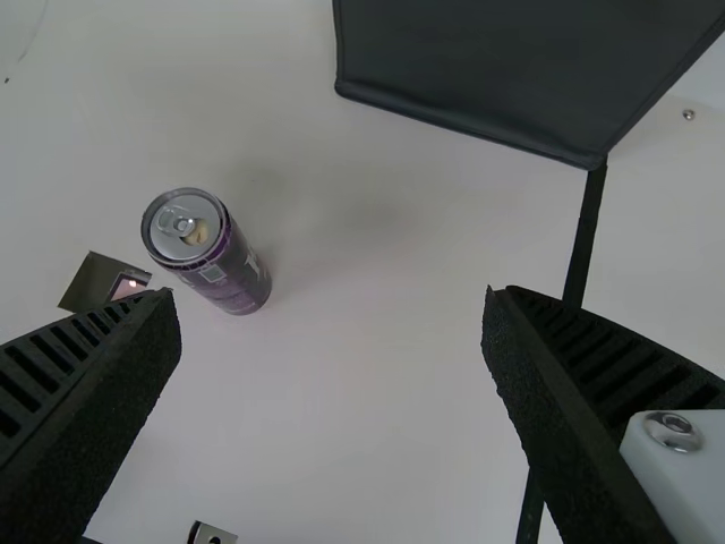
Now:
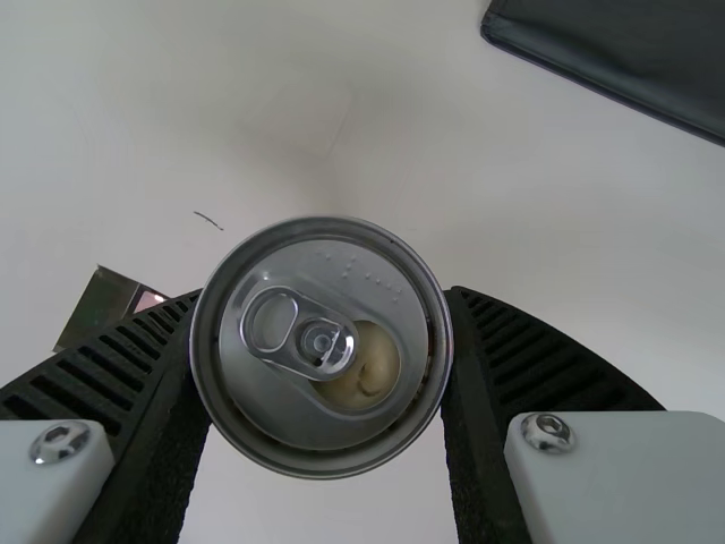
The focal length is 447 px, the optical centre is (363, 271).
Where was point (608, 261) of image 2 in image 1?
[432, 222]
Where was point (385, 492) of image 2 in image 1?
[283, 386]
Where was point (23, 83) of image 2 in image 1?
[46, 147]
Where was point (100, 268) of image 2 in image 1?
[91, 252]
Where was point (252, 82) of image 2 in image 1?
[191, 134]
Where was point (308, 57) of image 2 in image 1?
[227, 116]
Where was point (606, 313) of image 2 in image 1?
[432, 256]
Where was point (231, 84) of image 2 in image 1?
[178, 136]
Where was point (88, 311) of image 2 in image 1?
[82, 281]
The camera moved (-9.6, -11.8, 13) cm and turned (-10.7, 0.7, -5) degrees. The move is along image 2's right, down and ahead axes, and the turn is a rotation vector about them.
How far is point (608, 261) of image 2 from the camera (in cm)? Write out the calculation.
Match in image 1: (432, 222)
Lens distortion: small
Corrected for the turn = (432, 222) rotated by (10.7, -0.7, 5) degrees = (437, 141)
Disparity in x = 437 - 608 = -171 px
Pixels from centre = 437 - 363 = 74 px
Depth = (focal length * move right - pixels from centre * move ahead) / disparity = (447 * (-9.6) - 74 * 13) / (-171) = (-4291.2 - 962) / (-171) = -5253.2 / (-171) = 30.7 cm
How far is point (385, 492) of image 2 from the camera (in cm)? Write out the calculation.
Match in image 1: (283, 386)
Lens distortion: small
Corrected for the turn = (283, 386) rotated by (10.7, -0.7, 5) degrees = (274, 293)
Disparity in y = 293 - 492 = -199 px
Pixels from centre = 293 - 271 = 22 px
Depth = (focal length * move down - pixels from centre * move ahead) / disparity = (447 * (-11.8) - 22 * 13) / (-199) = (-5274.6 - 286) / (-199) = -5560.6 / (-199) = 27.9 cm
